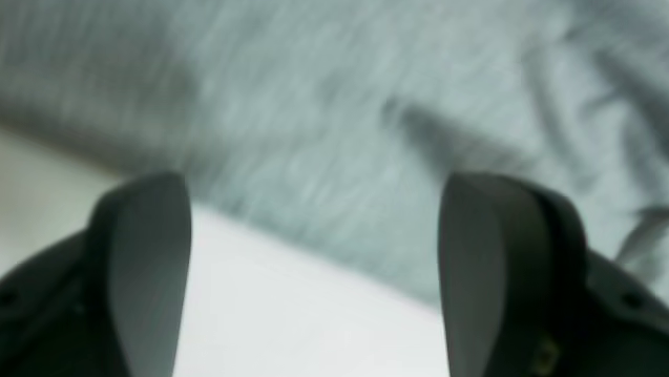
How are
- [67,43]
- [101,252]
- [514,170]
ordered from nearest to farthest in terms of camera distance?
[101,252], [67,43], [514,170]

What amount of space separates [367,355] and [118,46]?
0.418 feet

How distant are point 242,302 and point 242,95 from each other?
7.1cm

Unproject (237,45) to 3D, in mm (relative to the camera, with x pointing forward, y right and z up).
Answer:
(202, -33, 49)

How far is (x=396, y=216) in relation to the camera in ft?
0.699

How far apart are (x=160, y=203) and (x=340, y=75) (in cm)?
13.1

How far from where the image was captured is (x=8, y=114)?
0.524 ft

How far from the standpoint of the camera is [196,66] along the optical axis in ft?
0.630

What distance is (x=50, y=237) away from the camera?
0.504 feet

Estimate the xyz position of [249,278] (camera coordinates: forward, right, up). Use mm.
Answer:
(178, -27, -29)

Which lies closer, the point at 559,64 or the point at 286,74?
the point at 286,74

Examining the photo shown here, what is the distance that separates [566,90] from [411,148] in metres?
0.107

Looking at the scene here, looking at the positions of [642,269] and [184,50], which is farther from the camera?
[642,269]

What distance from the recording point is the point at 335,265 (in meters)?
0.194

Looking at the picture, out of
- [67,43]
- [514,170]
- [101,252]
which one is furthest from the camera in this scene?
[514,170]

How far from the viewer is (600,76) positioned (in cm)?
30.2

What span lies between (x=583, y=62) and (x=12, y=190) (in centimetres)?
26.7

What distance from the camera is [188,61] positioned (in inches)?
7.53

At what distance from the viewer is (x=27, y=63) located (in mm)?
166

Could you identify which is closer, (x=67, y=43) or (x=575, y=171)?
(x=67, y=43)

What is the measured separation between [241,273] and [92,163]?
2.13 inches

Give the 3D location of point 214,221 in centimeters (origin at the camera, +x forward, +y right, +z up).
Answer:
(17.9, -3.8, -1.1)

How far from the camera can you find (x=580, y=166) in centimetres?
27.3
